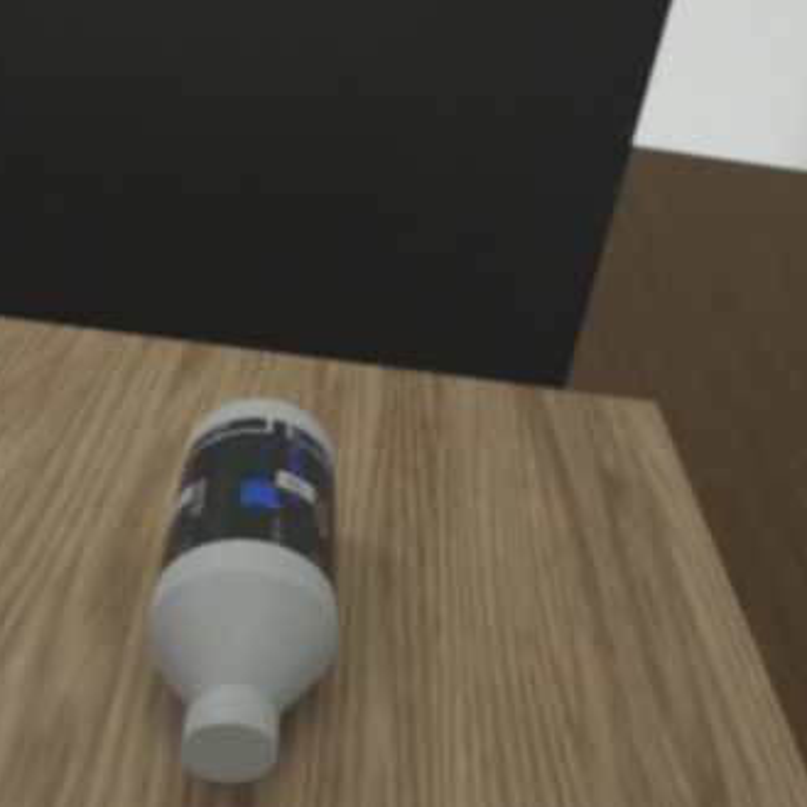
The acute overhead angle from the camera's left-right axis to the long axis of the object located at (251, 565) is 86 deg.
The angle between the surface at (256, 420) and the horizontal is 5 deg.
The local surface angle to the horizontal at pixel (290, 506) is 24 deg.
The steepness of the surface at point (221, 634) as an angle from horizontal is 36 deg.
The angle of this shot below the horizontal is 31 deg.
